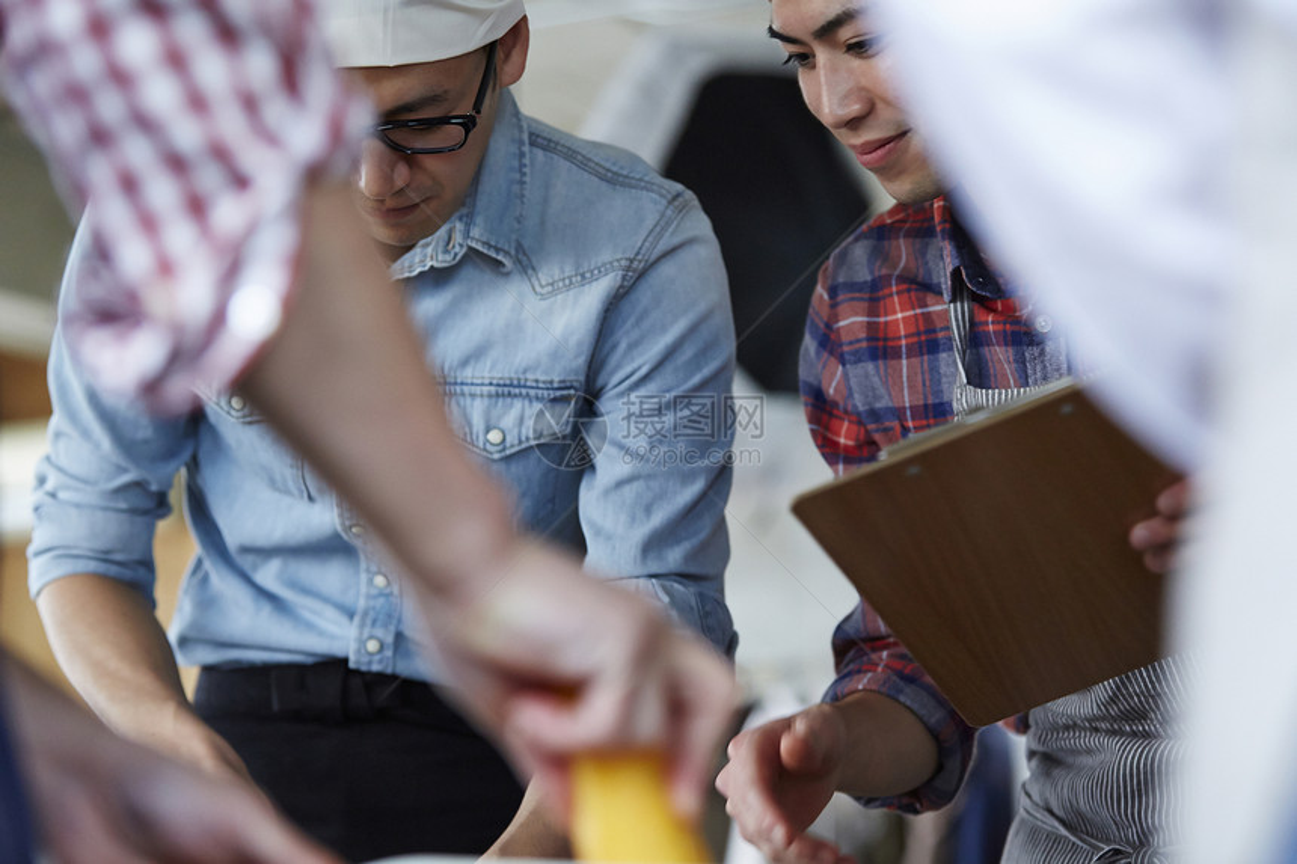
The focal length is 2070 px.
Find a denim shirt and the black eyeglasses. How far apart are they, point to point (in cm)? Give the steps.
Denim shirt: at (524, 394), depth ~ 168.7 cm
Black eyeglasses: at (438, 127), depth ~ 166.1 cm
Gap in the image plane ~ 22.4 cm
Depth gap = 168.7 - 166.1 = 2.6 cm
Straight-line distance = sqrt(gap in the image plane**2 + depth gap**2) = sqrt(22.4**2 + 2.6**2) = 22.6 cm
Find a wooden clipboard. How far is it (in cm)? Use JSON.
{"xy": [1005, 549], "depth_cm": 139.4}
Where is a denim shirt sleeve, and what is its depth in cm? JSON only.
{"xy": [667, 425], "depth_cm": 168.5}
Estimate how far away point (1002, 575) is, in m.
1.414
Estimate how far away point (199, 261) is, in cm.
102.5
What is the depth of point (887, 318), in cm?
173.4
